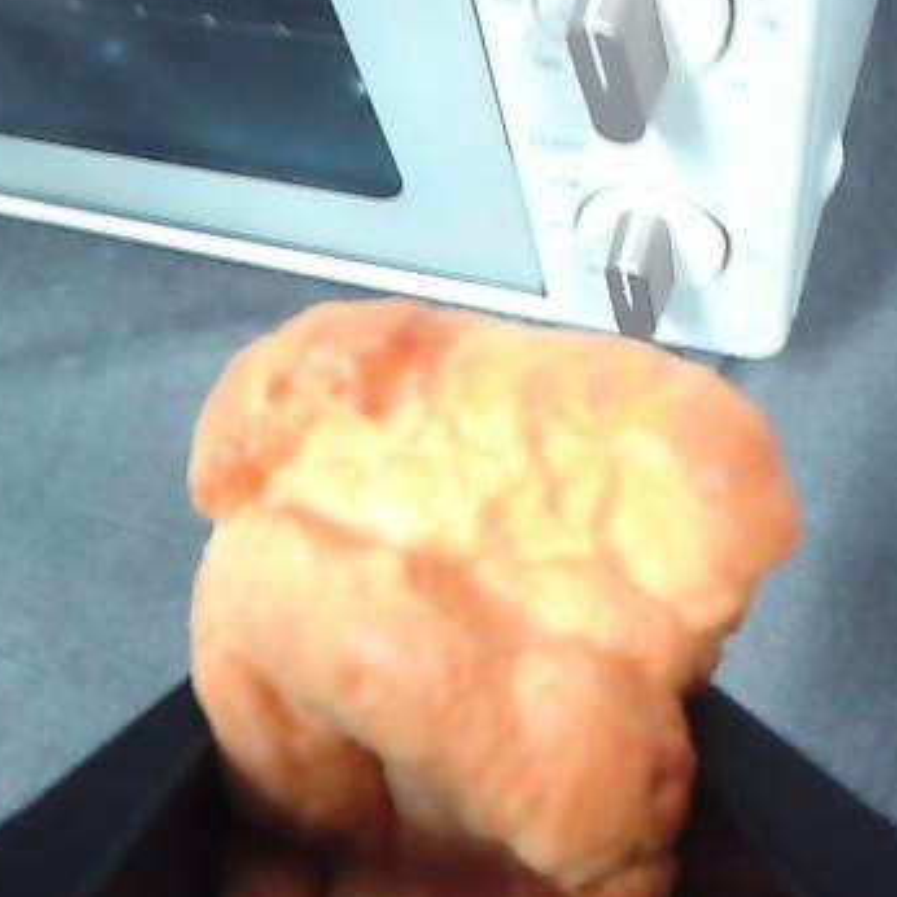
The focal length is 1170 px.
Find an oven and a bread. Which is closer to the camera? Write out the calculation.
Oven: pixel (369, 112), depth ≈ 28.2 cm
Bread: pixel (483, 553), depth ≈ 9.0 cm
Comparison: 9.0 < 28.2
Answer: bread
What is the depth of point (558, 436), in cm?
9.3
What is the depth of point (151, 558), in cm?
35.7
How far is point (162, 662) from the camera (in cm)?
34.1
